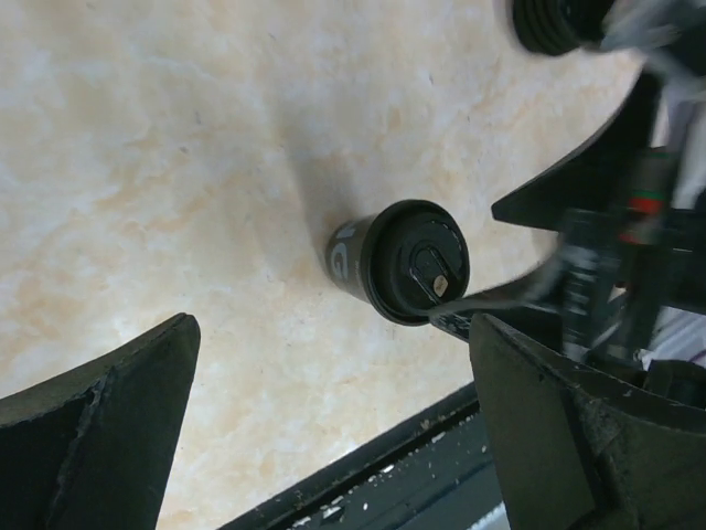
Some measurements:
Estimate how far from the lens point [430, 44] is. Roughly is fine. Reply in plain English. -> The camera sees point [430, 44] at a depth of 0.45 m.
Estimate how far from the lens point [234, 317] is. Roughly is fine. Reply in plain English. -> The camera sees point [234, 317] at a depth of 0.38 m.
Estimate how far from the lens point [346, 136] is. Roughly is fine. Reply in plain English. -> The camera sees point [346, 136] at a depth of 0.41 m.
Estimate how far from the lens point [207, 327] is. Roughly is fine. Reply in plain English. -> The camera sees point [207, 327] at a depth of 0.37 m.
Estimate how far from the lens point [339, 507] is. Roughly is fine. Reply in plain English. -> The camera sees point [339, 507] at a depth of 0.43 m.
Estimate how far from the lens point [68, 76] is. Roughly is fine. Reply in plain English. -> The camera sees point [68, 76] at a depth of 0.31 m.
